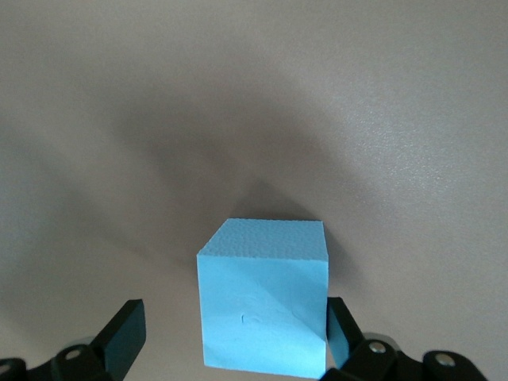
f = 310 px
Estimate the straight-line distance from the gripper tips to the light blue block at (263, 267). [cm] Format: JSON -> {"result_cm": 4.7}
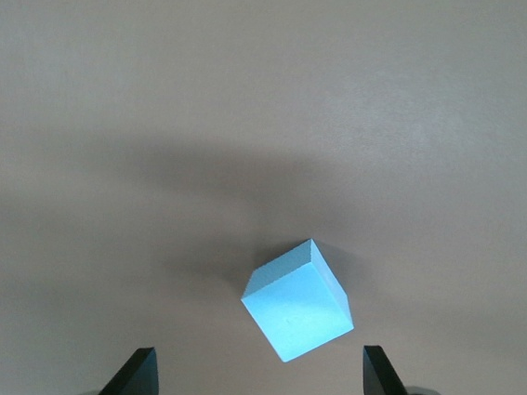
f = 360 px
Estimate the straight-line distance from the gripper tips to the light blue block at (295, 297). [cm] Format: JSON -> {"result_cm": 9.0}
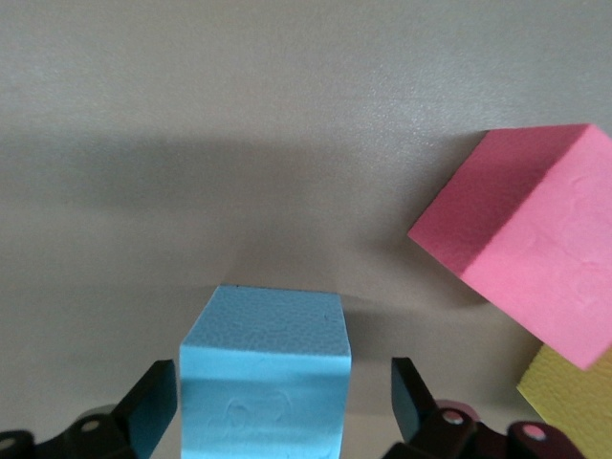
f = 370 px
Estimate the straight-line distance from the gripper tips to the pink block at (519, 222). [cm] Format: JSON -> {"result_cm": 11.0}
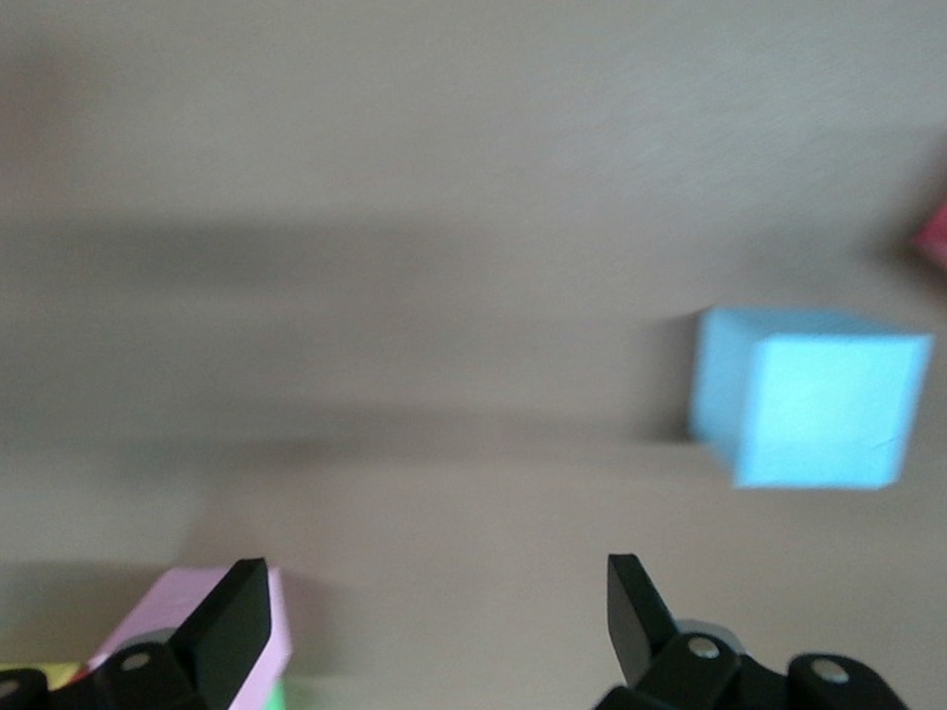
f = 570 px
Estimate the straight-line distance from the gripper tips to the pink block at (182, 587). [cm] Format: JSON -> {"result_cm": 20.3}
